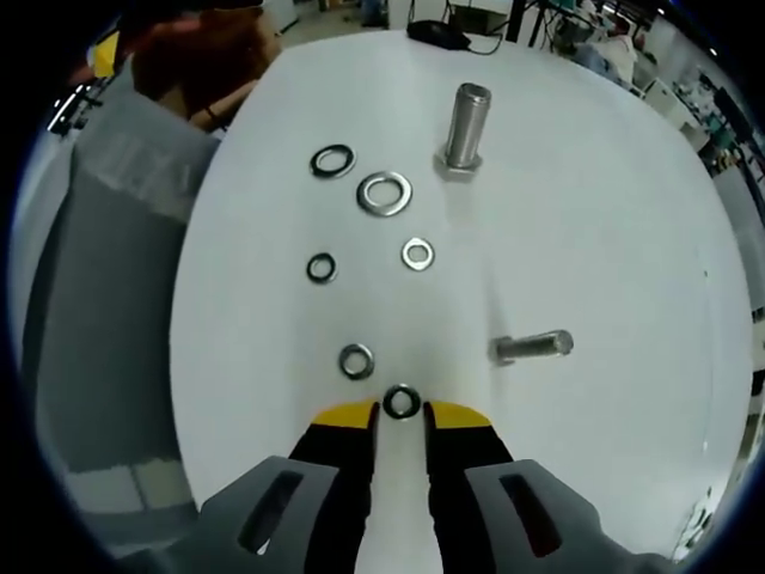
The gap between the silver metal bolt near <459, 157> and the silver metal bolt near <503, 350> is 10.2 cm.
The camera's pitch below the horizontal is 73°.
